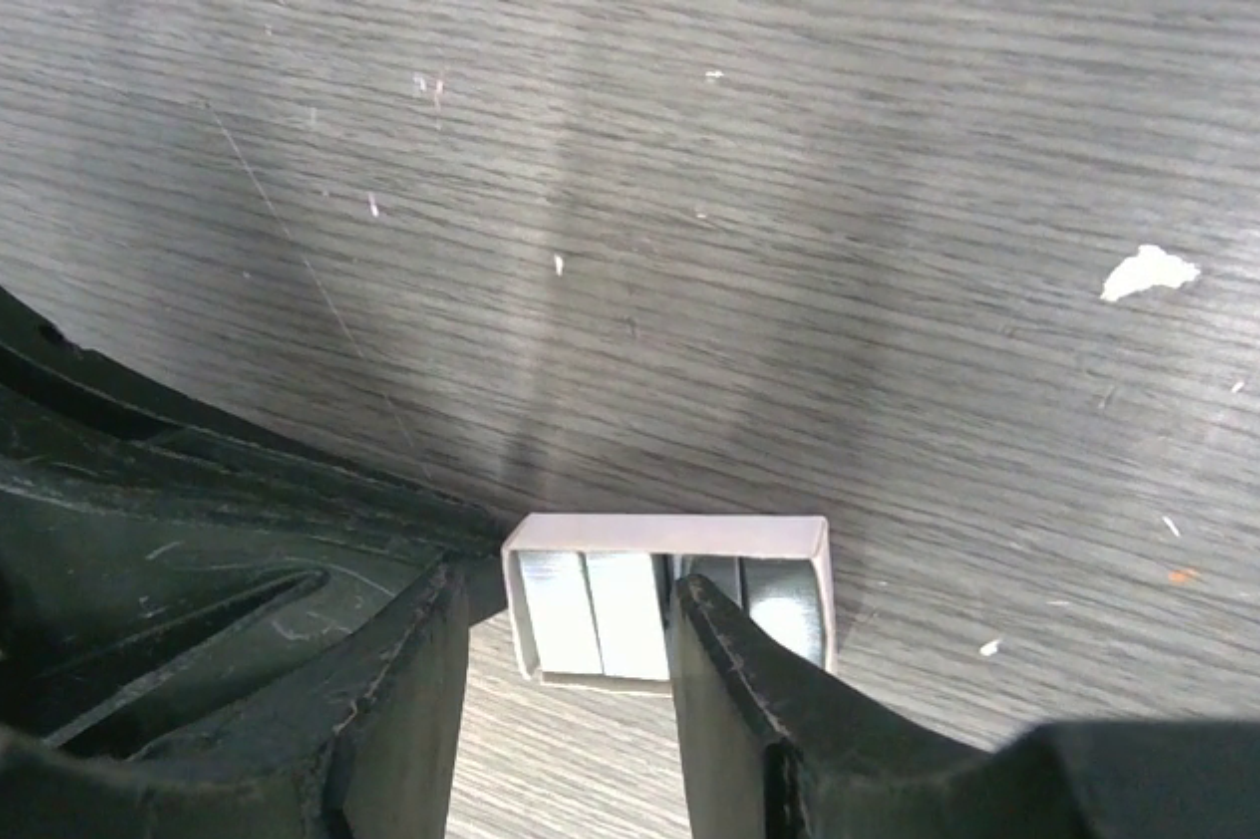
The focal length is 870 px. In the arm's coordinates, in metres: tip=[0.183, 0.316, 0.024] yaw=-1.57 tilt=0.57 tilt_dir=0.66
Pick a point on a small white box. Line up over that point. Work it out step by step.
Small white box: at (591, 562)
Where the gripper would land: (572, 584)
Error right in the image: about 0.003 m
Error up in the image: about 0.005 m
Image right, in the arm's axes = (cos(yaw), sin(yaw)) = (cos(-1.57), sin(-1.57)) = (0.001, -1.000)
Image up, in the arm's axes = (-sin(yaw), cos(yaw)) = (1.000, 0.001)
Move = error right * image right + error up * image up = 0.003 * (0.001, -1.000) + 0.005 * (1.000, 0.001) = (0.005, -0.003) m
New position = tip + move = (0.183, 0.316) + (0.005, -0.003) = (0.188, 0.313) m
Distance to move = sqrt(0.005^2 + (-0.003)^2) = 0.006 m
Already lined up (within 0.02 m)? 0.006 < 0.02, so yes
